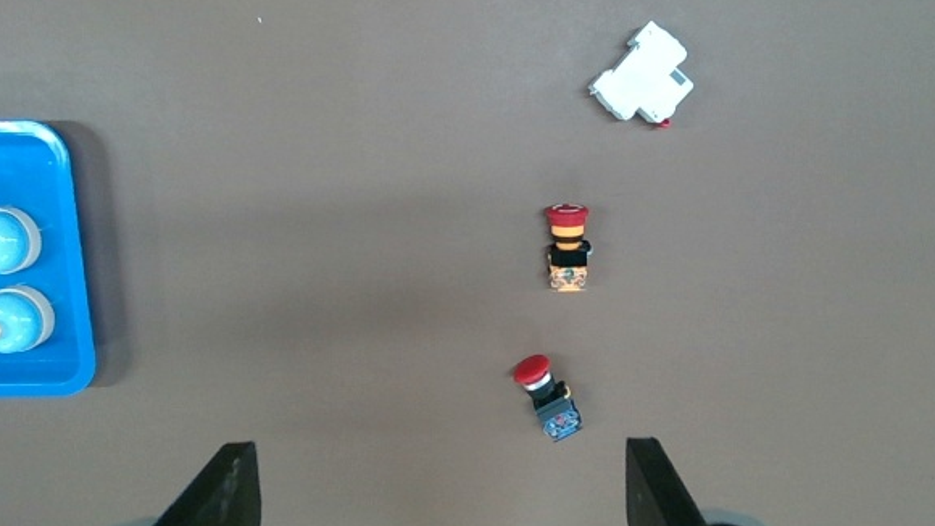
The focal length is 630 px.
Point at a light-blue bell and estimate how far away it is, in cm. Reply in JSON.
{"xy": [2, 236], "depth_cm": 56.4}
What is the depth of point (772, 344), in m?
0.608
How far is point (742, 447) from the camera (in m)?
0.627
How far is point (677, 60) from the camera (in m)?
0.534
